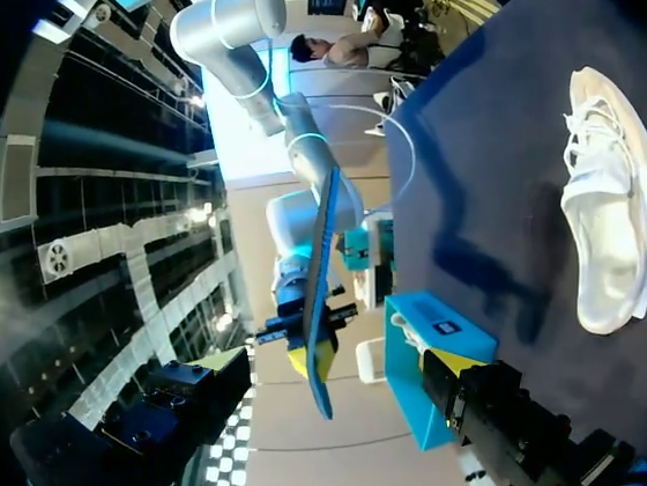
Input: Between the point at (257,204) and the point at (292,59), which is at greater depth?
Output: The point at (257,204)
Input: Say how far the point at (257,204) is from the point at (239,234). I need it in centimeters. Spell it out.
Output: Thirty-seven centimetres
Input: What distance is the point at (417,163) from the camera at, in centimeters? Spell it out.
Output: Seventy centimetres
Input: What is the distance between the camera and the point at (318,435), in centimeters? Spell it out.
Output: One hundred sixty-two centimetres
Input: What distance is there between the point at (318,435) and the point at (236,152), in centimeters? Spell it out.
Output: Two hundred forty-seven centimetres
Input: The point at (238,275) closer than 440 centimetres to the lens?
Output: No
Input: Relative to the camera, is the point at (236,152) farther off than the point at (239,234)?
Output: No
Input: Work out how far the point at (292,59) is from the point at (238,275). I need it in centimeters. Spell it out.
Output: Five hundred ninety-six centimetres
